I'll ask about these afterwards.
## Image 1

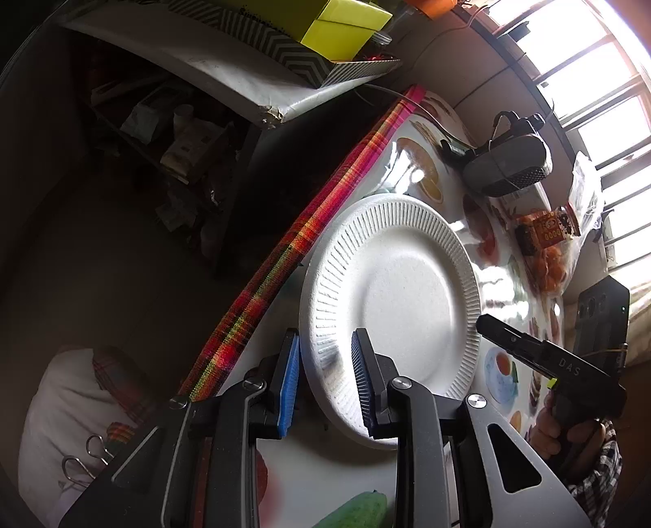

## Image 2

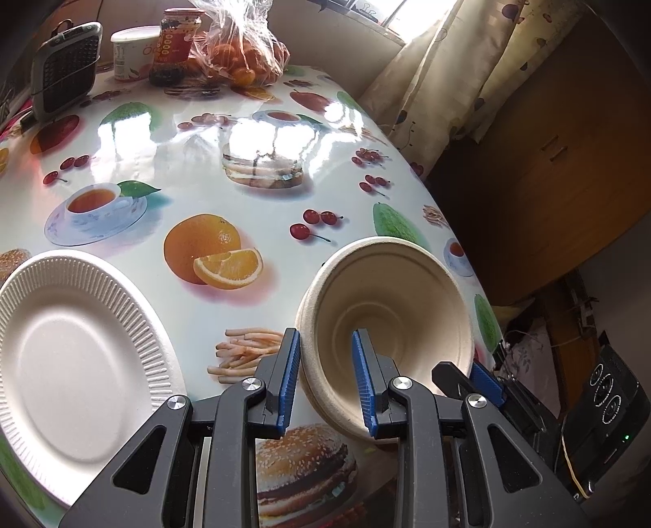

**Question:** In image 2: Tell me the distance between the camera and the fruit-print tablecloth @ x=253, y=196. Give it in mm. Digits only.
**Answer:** 228

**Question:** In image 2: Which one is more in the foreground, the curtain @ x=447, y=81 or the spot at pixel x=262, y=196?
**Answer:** spot at pixel x=262, y=196

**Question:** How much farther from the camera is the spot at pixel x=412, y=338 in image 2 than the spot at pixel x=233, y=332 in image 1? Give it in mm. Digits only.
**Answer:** 71

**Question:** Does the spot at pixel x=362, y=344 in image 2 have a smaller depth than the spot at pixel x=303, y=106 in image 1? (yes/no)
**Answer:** Yes.

